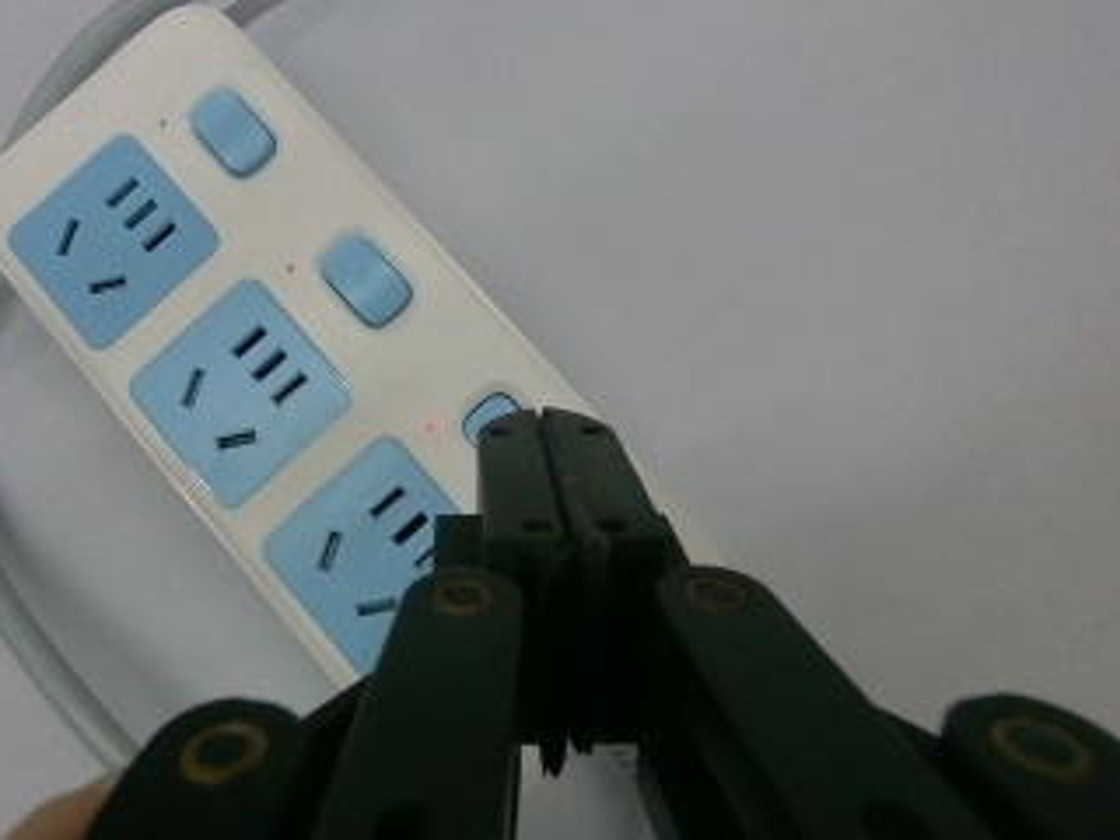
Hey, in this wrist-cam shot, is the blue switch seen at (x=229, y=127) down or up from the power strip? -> up
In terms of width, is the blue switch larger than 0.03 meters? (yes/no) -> no
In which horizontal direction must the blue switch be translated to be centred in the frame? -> right
